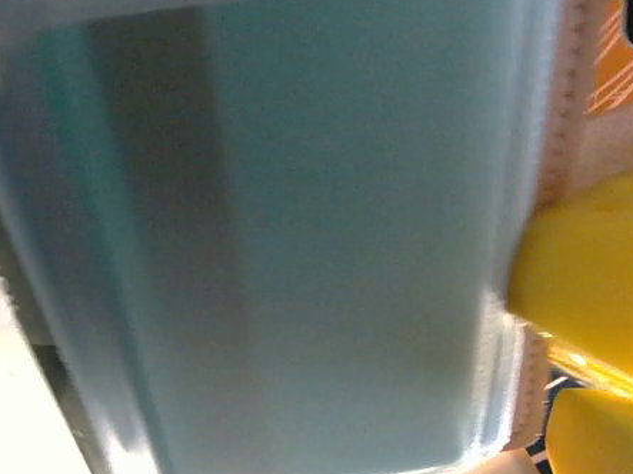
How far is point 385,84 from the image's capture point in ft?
0.230

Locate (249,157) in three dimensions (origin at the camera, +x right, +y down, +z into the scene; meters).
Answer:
(-0.009, -0.010, 0.071)

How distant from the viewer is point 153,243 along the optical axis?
7.5cm

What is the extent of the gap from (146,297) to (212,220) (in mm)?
16

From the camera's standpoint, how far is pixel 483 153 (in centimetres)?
7.8

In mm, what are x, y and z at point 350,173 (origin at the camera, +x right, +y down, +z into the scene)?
(4, -8, 74)

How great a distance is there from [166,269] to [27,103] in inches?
1.11

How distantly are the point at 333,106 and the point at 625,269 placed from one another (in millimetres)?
50

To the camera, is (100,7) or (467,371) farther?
(467,371)

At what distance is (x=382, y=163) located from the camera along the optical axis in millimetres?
75

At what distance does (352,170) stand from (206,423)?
0.052m

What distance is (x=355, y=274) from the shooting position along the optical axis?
0.083 metres

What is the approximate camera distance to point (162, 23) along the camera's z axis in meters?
0.062

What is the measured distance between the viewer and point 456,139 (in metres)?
0.075

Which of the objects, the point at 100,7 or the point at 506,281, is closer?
the point at 100,7

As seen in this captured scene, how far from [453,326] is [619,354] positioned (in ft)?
0.079

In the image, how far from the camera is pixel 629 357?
9.0cm

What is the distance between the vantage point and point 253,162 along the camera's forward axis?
0.234ft

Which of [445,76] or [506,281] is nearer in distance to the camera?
[445,76]

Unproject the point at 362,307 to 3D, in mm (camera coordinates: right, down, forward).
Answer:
(7, 11, 87)
